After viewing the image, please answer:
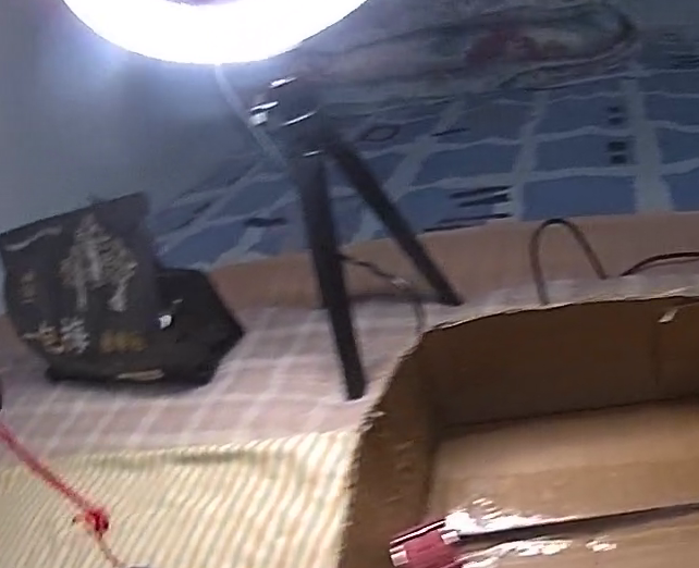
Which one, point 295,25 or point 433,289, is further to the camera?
point 433,289

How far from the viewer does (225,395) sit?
467mm

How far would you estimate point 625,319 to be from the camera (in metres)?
0.306

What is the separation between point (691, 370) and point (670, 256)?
171 millimetres

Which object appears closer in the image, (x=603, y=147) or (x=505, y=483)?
(x=505, y=483)

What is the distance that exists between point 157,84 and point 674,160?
0.836 m

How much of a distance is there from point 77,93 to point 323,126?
0.681 m

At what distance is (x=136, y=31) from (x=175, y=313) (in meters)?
0.202

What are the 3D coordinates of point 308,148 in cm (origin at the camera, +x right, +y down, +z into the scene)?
(-2.8, -8.5, 41.8)

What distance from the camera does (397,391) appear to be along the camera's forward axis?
0.310 meters

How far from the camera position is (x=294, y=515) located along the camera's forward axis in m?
0.335

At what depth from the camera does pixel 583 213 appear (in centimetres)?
58.6

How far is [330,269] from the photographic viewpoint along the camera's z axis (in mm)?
426

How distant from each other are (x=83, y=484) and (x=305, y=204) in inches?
9.39

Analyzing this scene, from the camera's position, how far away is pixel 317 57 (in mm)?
1165

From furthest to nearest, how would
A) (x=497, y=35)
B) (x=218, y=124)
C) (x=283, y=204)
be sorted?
(x=218, y=124), (x=497, y=35), (x=283, y=204)

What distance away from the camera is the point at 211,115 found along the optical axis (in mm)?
1241

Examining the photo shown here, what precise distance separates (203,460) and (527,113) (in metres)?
0.738

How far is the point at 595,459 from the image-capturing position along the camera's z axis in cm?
29.3

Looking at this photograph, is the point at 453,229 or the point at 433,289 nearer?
the point at 433,289

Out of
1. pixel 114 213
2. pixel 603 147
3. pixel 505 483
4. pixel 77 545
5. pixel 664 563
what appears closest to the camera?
pixel 664 563

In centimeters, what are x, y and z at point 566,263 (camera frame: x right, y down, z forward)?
(16.0, -1.8, 48.4)

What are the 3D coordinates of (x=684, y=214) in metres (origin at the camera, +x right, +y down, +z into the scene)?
(0.271, -0.068, 0.509)
